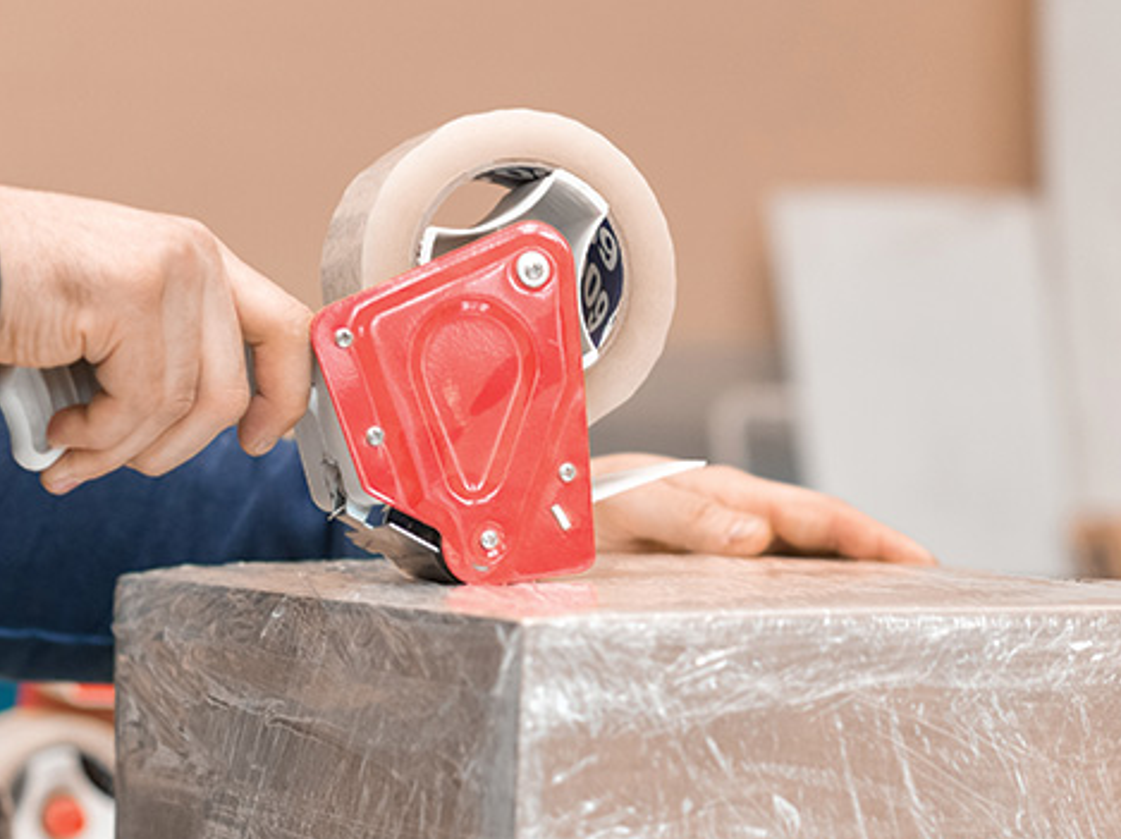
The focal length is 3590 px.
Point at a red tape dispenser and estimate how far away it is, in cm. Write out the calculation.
Position in the image: (484, 345)
Endpoints: (421, 574), (546, 115)
Apparent span = sqrt((546 - 421)^2 + (574 - 115)^2) = 476 px
Actual span ≈ 17.5 cm
Depth = focal length * actual span / apparent span = 3590 * 17.5 / 476 = 132.0 cm
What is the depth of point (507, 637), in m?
1.164
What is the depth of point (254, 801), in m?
1.307
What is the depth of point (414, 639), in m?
1.204
